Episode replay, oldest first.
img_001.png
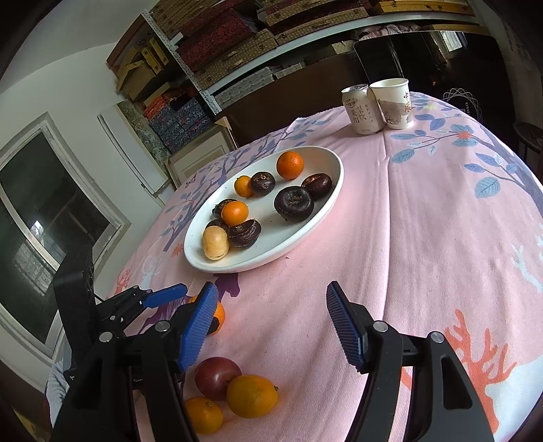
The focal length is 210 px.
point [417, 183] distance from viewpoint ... 0.191 m.
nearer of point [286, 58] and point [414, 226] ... Point [414, 226].
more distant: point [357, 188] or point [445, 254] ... Point [357, 188].
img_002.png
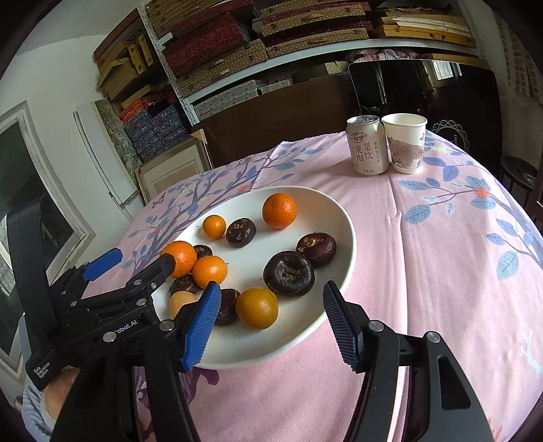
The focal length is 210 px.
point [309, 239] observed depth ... 0.210 m.
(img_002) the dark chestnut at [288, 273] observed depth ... 0.181 m.
